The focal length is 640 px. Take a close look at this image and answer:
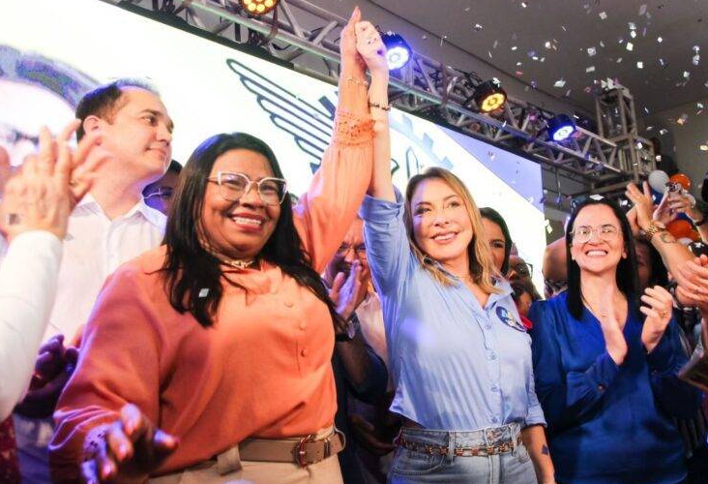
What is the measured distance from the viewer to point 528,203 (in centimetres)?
657

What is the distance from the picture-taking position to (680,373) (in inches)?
37.2

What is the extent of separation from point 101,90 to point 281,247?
1.18m

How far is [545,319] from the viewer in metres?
2.38

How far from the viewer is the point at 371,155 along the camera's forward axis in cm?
186

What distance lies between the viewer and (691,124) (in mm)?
9289

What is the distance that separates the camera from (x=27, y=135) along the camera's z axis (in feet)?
11.1

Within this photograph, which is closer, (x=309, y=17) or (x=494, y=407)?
(x=494, y=407)

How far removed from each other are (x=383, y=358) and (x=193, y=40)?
2.79 m

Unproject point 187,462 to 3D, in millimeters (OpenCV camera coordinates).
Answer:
(-332, 438, 1297)

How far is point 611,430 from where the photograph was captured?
2.17 metres

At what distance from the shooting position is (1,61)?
335 centimetres

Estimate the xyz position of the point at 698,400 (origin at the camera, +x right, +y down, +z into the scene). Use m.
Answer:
(1.22, 0.56, 2.21)

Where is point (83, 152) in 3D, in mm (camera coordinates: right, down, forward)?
(-471, -156, 1131)

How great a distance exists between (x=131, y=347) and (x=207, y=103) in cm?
316

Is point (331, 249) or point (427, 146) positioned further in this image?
point (427, 146)

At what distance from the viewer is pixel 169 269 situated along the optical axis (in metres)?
1.43

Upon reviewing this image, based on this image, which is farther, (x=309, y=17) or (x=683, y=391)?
(x=309, y=17)

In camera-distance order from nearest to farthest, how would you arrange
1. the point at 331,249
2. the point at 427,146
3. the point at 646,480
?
the point at 331,249 → the point at 646,480 → the point at 427,146

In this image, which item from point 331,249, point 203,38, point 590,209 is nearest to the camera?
point 331,249

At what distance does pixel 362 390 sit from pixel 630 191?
161cm

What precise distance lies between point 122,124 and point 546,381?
1.75 m

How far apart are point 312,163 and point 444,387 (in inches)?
123
